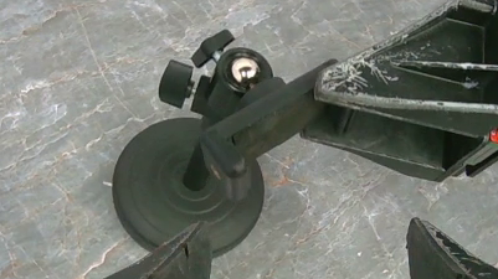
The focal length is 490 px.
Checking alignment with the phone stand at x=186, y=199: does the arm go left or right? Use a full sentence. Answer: To bring the tool in line with the phone stand at x=186, y=199, nudge it left.
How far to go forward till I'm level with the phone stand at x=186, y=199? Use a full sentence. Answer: Measured along the approach axis, the fingertips are short of the phone stand at x=186, y=199 by 0.13 m.
